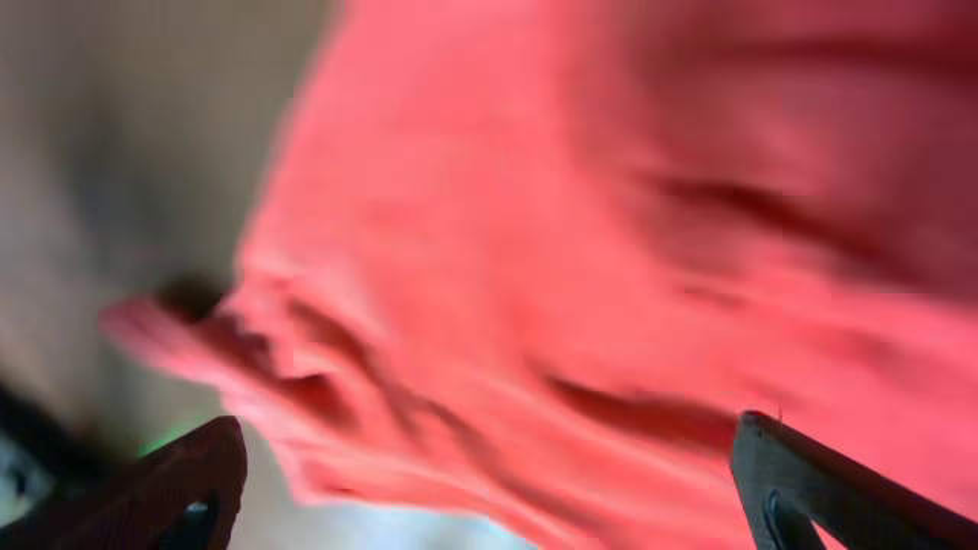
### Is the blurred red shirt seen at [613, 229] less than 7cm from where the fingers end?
No.

